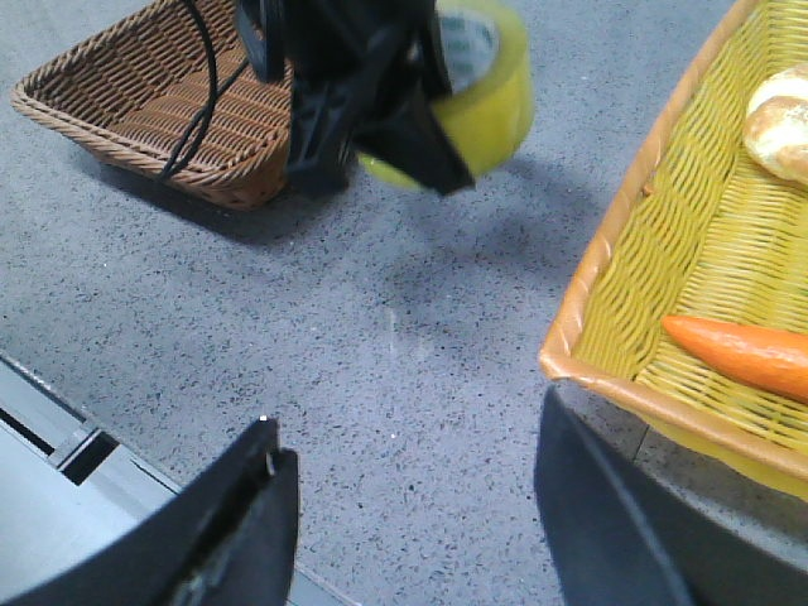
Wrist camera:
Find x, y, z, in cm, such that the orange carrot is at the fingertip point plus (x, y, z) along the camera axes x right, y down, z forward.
16.8, 0.1, 17.7

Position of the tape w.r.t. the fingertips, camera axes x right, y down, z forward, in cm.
4.1, -11.8, 20.0

